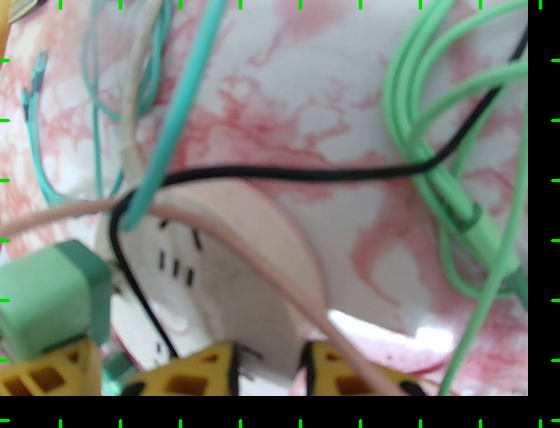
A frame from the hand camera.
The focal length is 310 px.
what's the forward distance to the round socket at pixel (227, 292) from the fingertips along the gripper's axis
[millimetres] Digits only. 9
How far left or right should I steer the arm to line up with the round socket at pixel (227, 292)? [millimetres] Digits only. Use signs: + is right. -16
